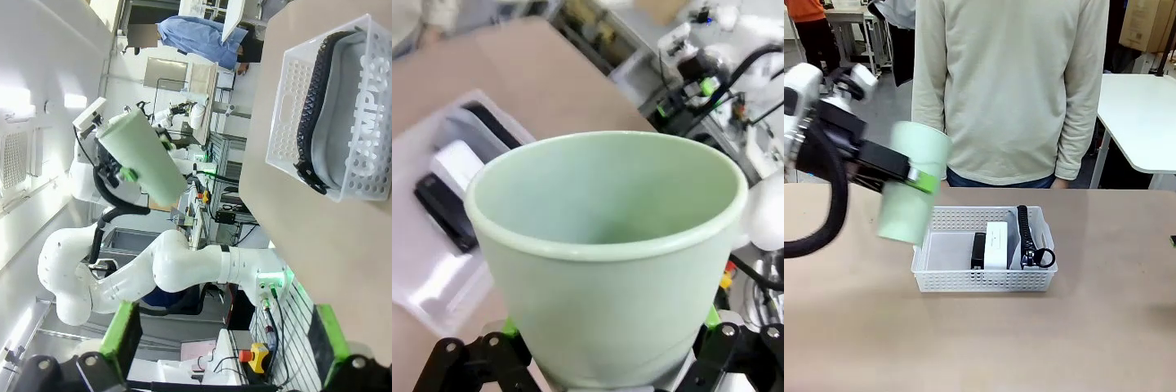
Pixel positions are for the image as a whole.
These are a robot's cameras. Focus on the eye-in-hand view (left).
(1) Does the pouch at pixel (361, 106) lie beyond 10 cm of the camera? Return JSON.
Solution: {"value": true}
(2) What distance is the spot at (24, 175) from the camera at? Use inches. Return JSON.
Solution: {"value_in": 113.2}
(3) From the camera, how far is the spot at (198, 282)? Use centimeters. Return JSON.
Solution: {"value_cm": 89.5}
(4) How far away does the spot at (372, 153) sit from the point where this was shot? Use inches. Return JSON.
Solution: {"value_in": 12.6}
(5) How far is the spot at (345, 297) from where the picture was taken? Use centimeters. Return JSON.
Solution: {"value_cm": 39.4}
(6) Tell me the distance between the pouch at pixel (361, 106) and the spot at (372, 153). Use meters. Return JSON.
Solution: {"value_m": 0.056}
